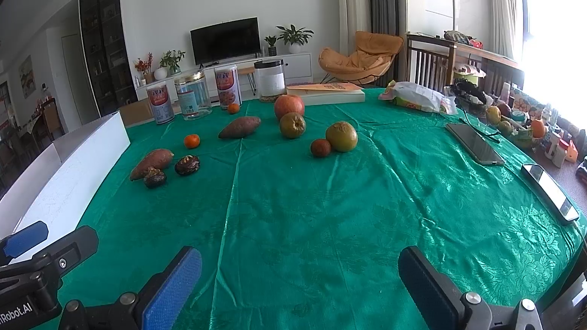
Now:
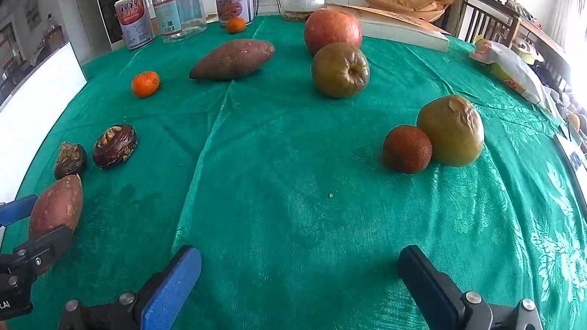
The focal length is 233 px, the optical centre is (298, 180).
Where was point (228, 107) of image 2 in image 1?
[243, 148]
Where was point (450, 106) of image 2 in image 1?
[334, 126]
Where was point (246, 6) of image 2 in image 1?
[237, 94]
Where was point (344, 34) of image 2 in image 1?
[294, 107]
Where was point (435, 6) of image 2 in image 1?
[382, 60]
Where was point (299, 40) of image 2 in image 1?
[272, 114]
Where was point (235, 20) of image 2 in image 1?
[233, 105]
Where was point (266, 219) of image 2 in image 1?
[268, 176]
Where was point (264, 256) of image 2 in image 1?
[268, 185]
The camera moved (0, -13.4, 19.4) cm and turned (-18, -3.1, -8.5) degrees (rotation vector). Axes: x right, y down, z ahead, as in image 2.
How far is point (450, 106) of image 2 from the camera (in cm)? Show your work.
Same point in image 1: (334, 126)
Lens distortion: too large to triangulate
Depth ≈ 11.9 cm
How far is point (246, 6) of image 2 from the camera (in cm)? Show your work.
Same point in image 1: (237, 94)
Lens distortion: too large to triangulate
Depth ≈ 30.6 cm
